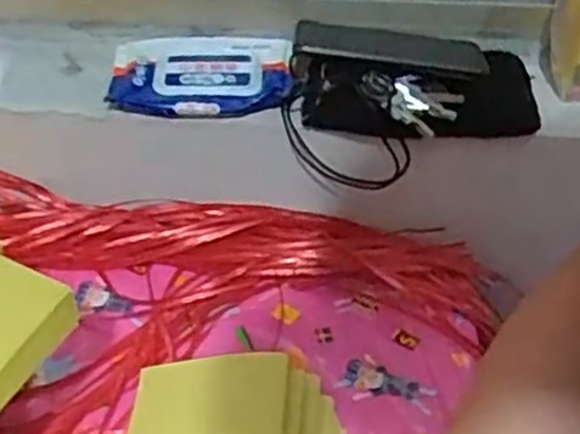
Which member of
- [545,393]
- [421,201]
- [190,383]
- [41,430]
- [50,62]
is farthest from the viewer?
[50,62]

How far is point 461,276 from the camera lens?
0.744 m

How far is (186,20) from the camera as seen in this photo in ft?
2.590

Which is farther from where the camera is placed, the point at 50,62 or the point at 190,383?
the point at 50,62

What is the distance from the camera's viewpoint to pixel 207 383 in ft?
1.857

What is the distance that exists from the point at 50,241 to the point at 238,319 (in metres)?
0.194

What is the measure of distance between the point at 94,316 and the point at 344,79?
30.1 cm

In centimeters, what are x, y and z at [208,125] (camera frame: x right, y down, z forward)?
(-7.3, -8.2, 73.4)

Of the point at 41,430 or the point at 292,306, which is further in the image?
the point at 292,306

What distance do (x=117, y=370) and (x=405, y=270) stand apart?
266mm

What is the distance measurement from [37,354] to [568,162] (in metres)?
0.459

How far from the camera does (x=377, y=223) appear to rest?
0.786 meters

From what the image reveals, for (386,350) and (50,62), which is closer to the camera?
(386,350)

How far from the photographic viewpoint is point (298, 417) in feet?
1.861

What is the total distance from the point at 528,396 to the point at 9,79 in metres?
0.575

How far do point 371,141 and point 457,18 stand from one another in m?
0.138

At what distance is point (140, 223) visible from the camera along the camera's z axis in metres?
0.791

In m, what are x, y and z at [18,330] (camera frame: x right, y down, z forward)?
(-0.173, 0.072, 0.520)

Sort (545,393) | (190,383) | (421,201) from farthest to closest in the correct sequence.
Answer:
1. (421,201)
2. (190,383)
3. (545,393)

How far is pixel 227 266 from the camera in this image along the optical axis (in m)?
0.740

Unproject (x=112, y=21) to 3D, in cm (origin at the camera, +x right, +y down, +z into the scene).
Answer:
(-17.7, -19.5, 80.7)

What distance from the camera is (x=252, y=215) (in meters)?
0.778

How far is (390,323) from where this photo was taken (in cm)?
72.7
